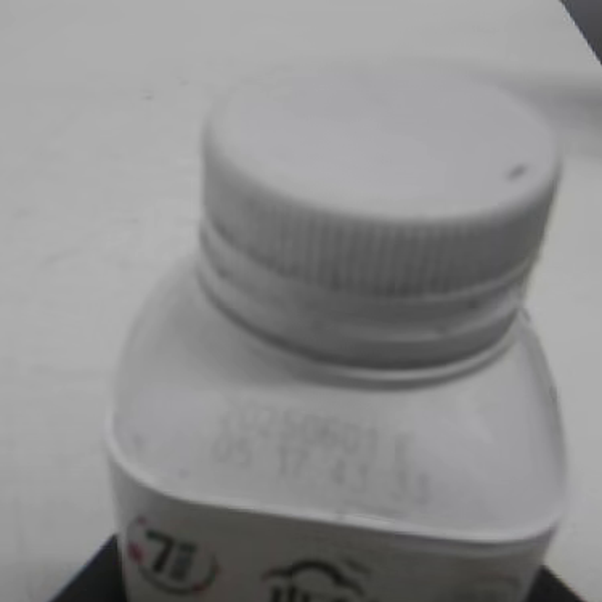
> how much to move the arm left or right and up or down so it lines up with the round white plastic cap at pixel [374, 177]
Right: 1 cm, up: 6 cm
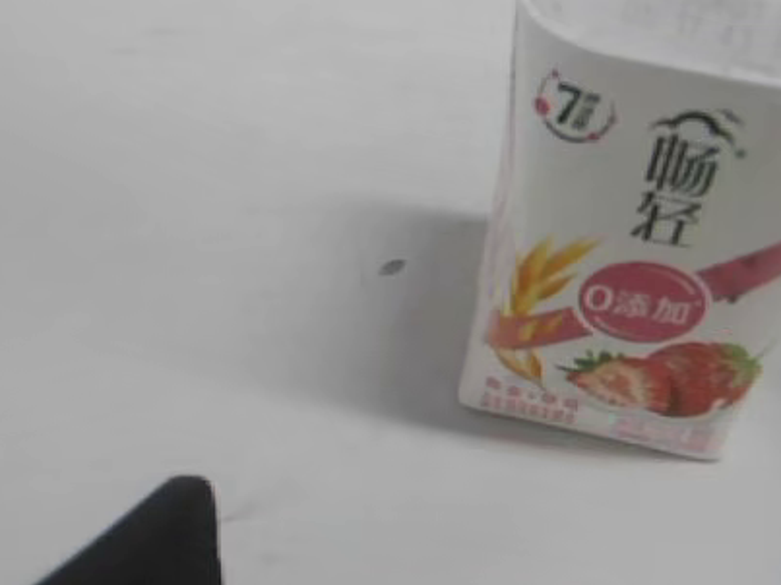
> how much to move the arm left or right and up or down so it lines up with the bottle
Right: 3 cm, up: 4 cm
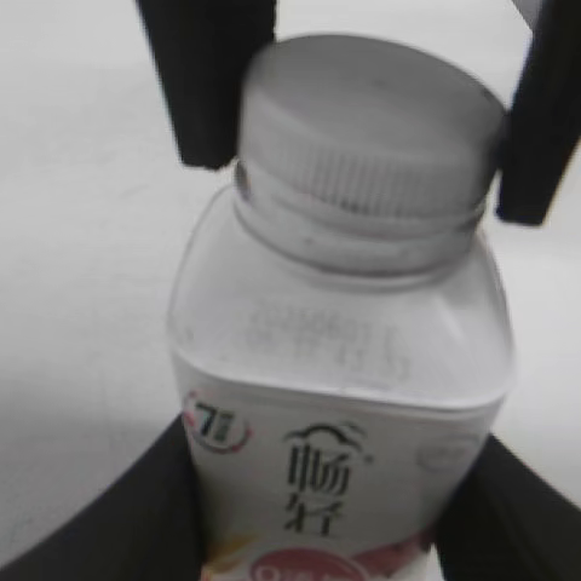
> how much to move the arm left or right and up or down so it lines up with the ribbed white cap at pixel [372, 133]
Right: 1 cm, up: 7 cm
